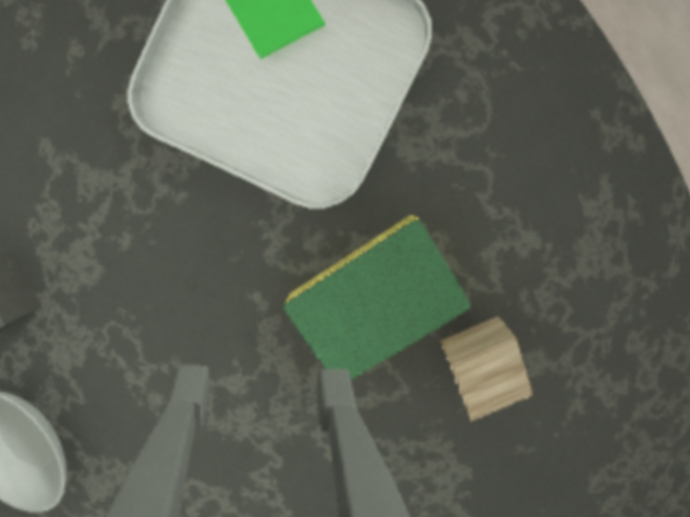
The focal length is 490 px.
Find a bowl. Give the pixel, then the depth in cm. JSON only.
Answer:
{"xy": [11, 449], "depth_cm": 38.5}

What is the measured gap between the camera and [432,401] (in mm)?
363

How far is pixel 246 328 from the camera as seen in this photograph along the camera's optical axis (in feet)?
1.169

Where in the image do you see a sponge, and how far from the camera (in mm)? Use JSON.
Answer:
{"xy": [378, 300], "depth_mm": 318}

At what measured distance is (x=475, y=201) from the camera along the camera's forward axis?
33.5 centimetres

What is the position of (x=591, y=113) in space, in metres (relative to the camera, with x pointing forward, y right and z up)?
(0.320, 0.181, 0.106)

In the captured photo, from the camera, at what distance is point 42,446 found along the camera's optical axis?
382 millimetres

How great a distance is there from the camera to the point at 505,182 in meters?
0.331

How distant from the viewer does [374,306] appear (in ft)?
1.046

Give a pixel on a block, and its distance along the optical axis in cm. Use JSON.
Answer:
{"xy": [488, 367], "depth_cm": 30.8}

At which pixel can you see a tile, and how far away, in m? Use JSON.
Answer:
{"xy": [274, 11], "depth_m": 0.302}

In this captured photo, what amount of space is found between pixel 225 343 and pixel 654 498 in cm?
43.0

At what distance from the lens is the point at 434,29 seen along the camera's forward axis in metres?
0.313

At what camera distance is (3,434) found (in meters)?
0.382

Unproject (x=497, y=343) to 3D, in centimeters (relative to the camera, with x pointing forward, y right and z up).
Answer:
(30.8, 9.9, -5.3)

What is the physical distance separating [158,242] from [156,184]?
0.043m

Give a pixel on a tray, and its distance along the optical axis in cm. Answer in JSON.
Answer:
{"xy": [294, 93], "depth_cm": 32.1}
